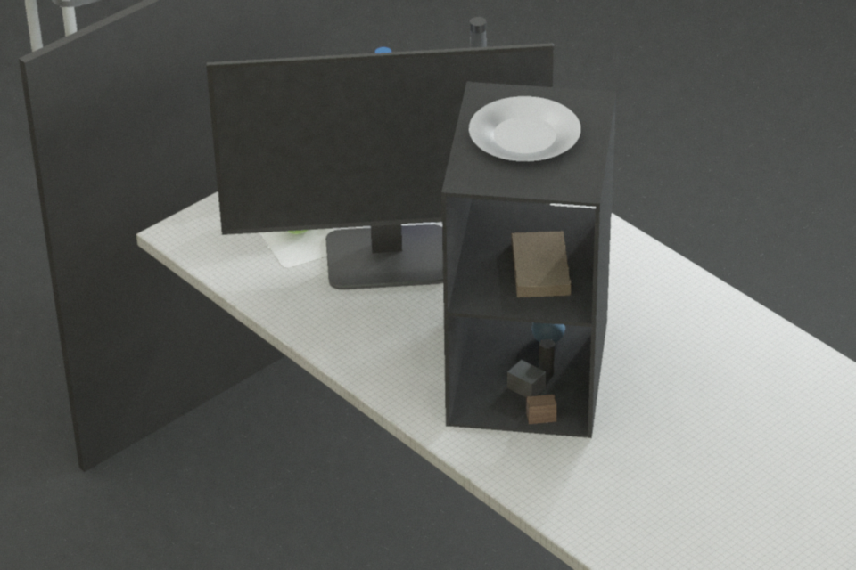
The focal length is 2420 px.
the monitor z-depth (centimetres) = 424
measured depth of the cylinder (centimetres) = 410
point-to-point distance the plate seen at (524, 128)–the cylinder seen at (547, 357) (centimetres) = 44
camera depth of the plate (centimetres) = 387
